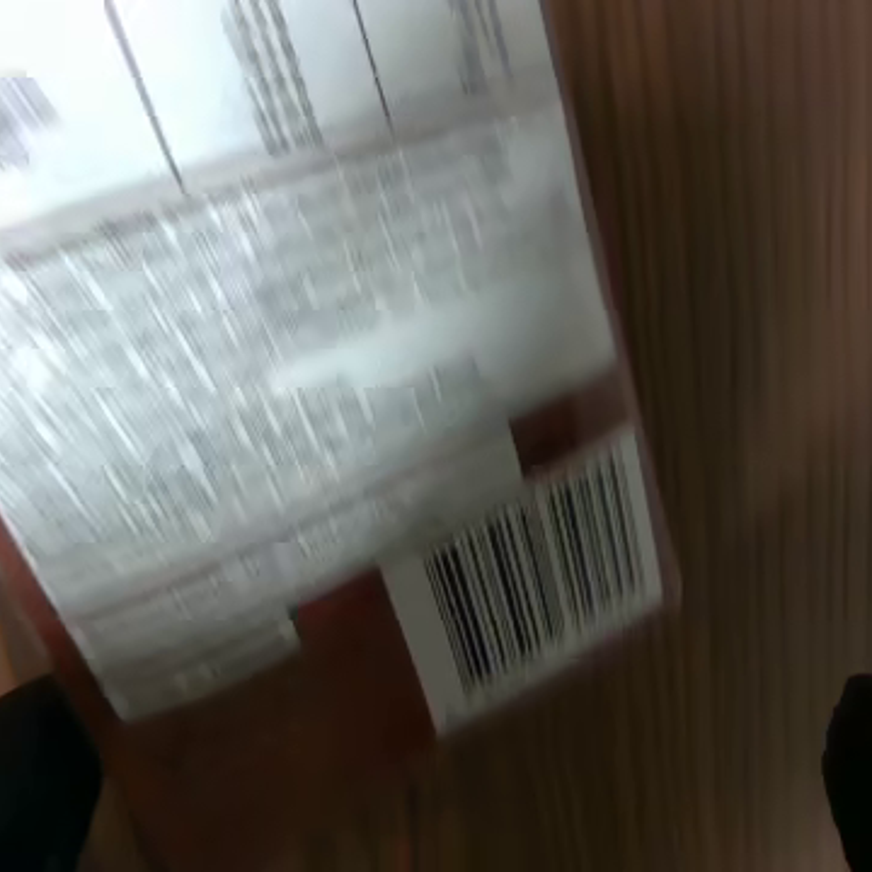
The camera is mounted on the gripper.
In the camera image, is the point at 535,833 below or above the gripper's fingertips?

below

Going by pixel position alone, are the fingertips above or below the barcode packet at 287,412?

below

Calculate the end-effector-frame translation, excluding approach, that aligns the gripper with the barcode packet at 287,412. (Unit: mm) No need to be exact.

16 mm left / 39 mm up

